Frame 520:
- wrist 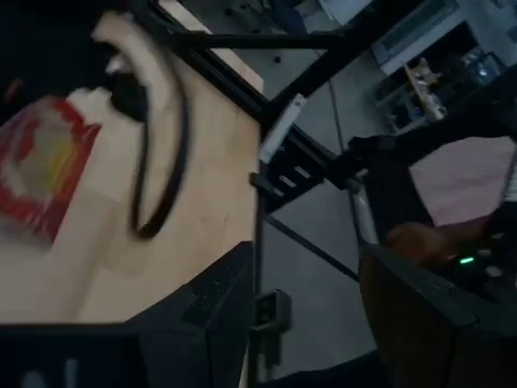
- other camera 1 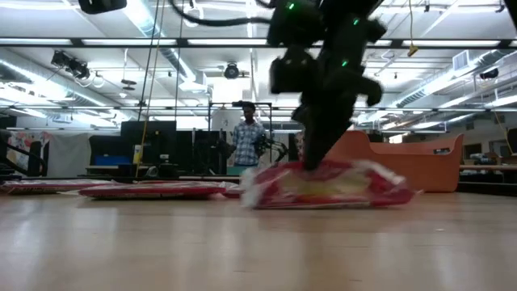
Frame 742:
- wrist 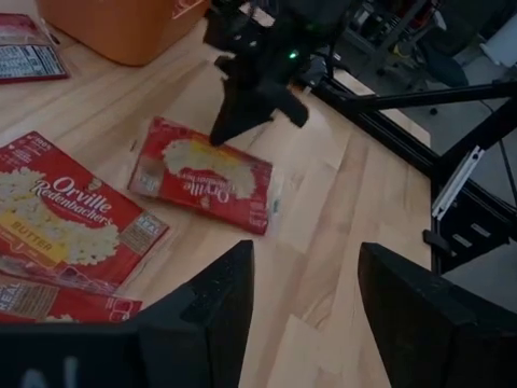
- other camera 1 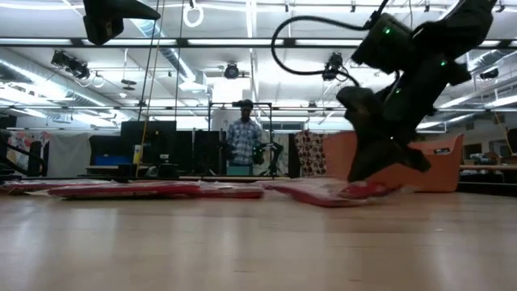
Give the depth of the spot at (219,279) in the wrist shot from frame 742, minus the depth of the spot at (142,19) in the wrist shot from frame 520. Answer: -52.9 cm
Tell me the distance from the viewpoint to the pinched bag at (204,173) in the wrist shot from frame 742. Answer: 41.1 cm
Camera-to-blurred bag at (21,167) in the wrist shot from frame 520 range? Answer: 33.4 cm
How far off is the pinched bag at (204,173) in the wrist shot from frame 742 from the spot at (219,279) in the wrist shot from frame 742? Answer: 34.0 cm
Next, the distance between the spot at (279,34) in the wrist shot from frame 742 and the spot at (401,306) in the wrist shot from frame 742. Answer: 36.2 cm
